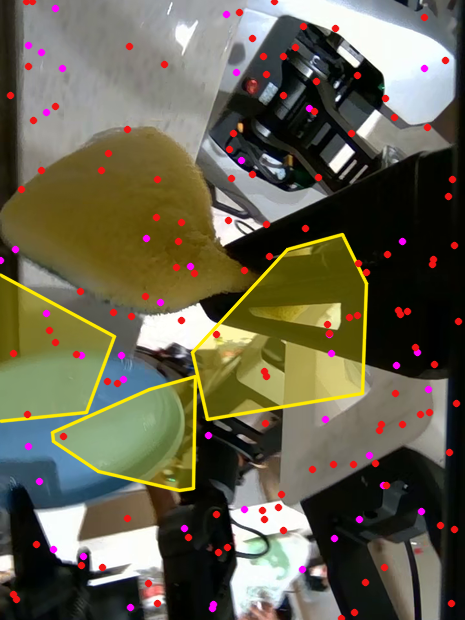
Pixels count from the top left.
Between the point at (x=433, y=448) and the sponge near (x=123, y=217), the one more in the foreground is the sponge near (x=123, y=217).
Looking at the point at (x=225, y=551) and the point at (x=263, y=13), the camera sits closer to the point at (x=225, y=551).
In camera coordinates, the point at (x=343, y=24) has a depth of 80.1 cm.
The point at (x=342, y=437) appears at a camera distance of 28.0 cm.
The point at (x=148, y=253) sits 10.5 cm from the camera.
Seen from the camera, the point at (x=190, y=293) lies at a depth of 10.4 cm.
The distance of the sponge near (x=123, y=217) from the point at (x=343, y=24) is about 89.6 cm.
